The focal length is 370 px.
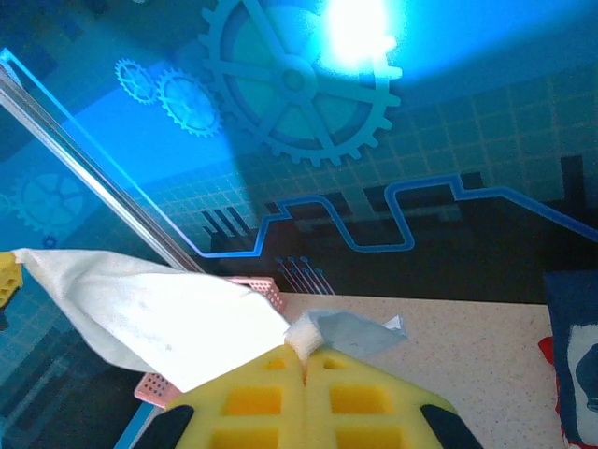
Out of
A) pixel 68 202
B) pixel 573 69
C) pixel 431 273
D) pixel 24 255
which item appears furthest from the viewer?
pixel 68 202

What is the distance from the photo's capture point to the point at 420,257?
0.650 m

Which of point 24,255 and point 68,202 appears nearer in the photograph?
point 24,255

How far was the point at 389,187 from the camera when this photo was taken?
56.3 cm

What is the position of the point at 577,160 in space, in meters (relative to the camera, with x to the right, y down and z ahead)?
(0.320, -0.078, 0.418)

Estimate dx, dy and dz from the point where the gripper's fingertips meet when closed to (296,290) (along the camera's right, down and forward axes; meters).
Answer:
(-0.011, 0.120, 0.823)

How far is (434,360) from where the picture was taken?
632 mm

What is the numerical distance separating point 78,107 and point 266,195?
0.425 meters

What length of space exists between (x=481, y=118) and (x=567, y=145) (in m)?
0.098

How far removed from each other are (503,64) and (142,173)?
2.349ft

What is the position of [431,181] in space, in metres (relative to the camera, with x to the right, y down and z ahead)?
(0.188, -0.066, 0.524)

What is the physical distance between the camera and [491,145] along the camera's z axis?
1.470 ft

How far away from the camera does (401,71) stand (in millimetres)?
427

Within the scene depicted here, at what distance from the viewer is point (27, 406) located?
74.6cm

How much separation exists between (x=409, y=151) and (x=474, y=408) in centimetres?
39.9

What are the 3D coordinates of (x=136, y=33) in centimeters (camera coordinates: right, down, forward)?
(-24.3, -29.0, 53.9)

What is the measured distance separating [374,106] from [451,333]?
1.399 ft

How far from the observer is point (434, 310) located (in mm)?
701

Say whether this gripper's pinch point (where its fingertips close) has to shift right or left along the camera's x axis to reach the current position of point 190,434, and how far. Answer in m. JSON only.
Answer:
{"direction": "left", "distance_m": 0.018}

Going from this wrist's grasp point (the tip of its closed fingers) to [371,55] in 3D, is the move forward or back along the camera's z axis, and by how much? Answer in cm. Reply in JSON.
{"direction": "forward", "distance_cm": 33.4}

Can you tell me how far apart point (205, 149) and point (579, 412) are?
0.660 meters

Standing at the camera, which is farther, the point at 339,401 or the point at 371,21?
the point at 371,21

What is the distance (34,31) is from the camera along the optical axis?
2.027 feet

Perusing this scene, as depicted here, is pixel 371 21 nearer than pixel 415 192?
Yes

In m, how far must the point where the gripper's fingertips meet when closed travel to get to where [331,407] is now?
0.030

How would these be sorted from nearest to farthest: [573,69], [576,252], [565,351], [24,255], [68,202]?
[573,69] → [24,255] → [565,351] → [576,252] → [68,202]

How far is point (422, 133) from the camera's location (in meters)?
0.474
